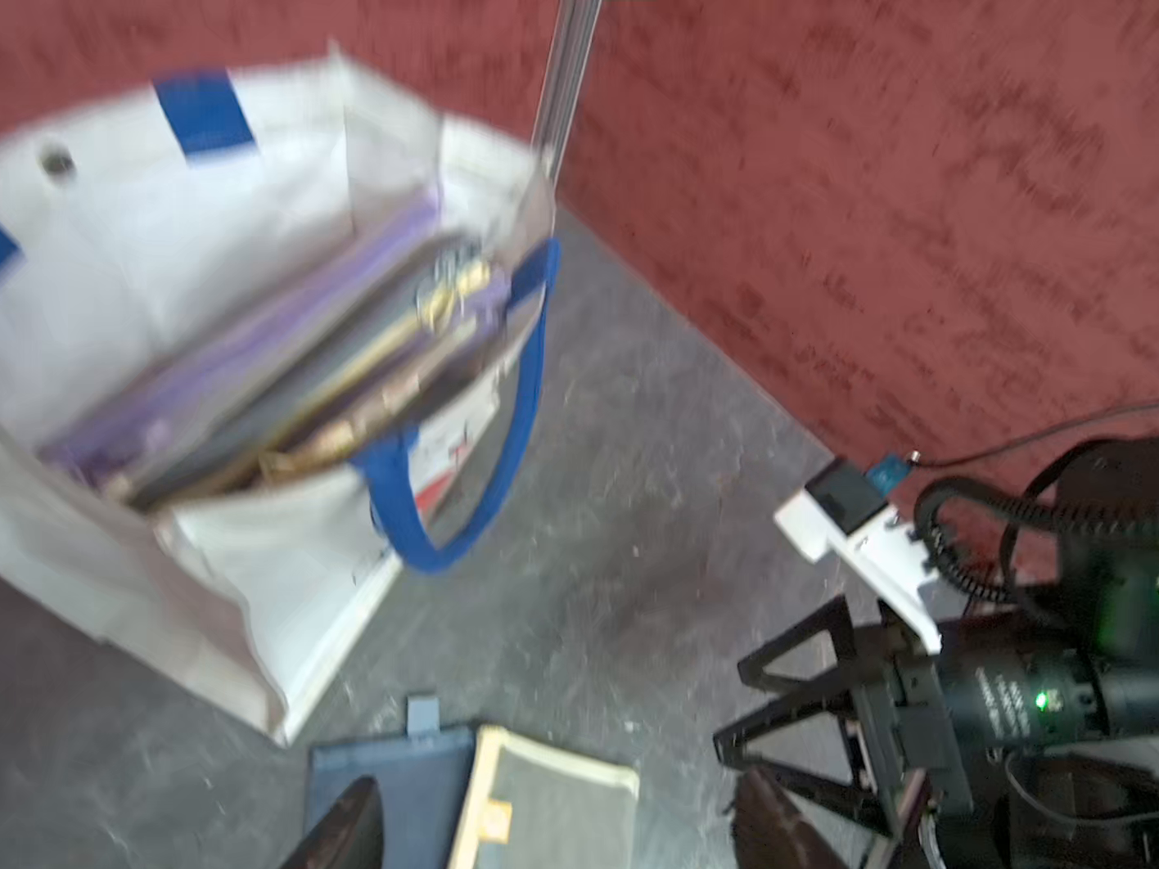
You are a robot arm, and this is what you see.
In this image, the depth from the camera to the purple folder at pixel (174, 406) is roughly 262 mm.
